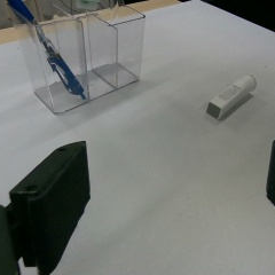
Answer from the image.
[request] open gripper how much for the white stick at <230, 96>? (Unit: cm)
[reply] 2.5 centimetres or so.
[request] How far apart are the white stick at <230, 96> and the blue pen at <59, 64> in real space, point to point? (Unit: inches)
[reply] It comes to 7.8 inches.
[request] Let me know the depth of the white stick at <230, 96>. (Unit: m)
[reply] I'd say 0.306 metres.
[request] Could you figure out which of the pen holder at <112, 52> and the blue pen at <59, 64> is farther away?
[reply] That's the pen holder.
